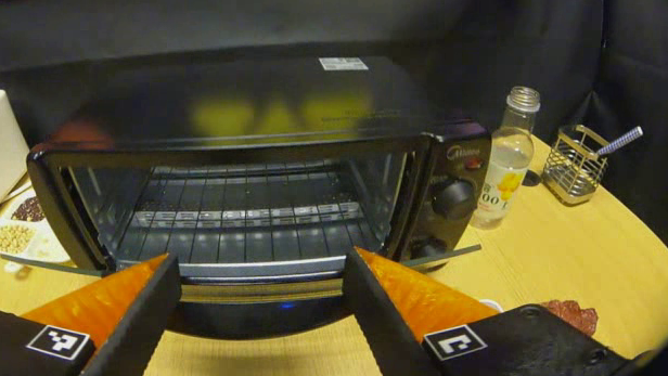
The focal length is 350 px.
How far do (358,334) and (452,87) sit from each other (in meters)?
0.503

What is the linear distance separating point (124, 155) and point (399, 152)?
0.543 ft

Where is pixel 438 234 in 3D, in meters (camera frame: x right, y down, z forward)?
(0.084, 0.045, 0.270)

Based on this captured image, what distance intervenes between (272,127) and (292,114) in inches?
0.93

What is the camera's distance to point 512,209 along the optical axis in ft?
1.373

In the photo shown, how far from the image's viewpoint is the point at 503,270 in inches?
13.34

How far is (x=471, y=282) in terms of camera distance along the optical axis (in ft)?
1.082

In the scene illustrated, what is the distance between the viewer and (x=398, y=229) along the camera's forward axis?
0.261 metres

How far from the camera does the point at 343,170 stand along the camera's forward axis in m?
0.411

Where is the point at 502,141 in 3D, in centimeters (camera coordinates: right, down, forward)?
(17.9, -4.5, 33.3)

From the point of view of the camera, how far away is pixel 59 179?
0.177m

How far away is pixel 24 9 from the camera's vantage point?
30.8cm

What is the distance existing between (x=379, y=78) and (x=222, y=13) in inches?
11.81

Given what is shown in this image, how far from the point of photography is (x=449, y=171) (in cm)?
22.7

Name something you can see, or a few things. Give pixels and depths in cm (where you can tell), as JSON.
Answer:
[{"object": "wire holder", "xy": [576, 163]}, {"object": "black electric oven", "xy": [445, 163], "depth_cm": 22.1}, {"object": "small glass bottle", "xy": [509, 157]}, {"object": "wire rack", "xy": [239, 212]}]

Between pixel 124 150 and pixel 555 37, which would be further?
pixel 555 37

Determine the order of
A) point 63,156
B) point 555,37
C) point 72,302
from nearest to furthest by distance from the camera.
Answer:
point 72,302
point 63,156
point 555,37

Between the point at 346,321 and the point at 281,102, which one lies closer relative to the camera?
the point at 281,102
